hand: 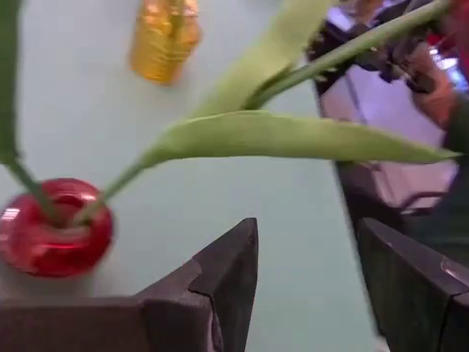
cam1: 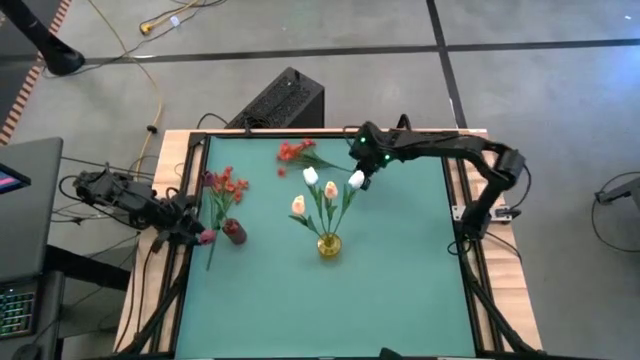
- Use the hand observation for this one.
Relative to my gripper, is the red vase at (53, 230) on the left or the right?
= left
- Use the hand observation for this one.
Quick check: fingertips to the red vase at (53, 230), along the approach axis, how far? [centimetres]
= 3.3
